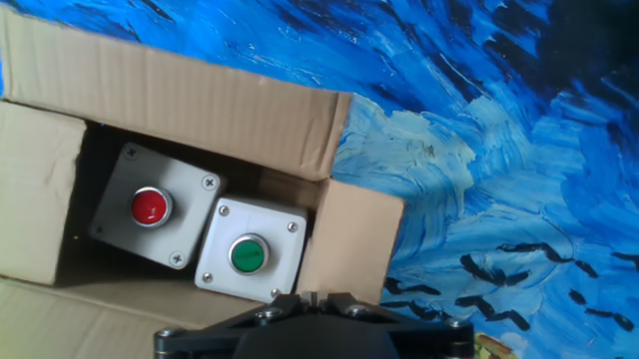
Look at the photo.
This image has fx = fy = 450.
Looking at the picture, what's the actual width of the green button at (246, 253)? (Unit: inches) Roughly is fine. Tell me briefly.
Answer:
Looks like 1 inch.
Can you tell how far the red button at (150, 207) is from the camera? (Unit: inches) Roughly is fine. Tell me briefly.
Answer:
I'd say 12 inches.
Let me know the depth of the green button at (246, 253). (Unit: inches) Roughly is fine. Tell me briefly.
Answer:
It's about 13 inches away.
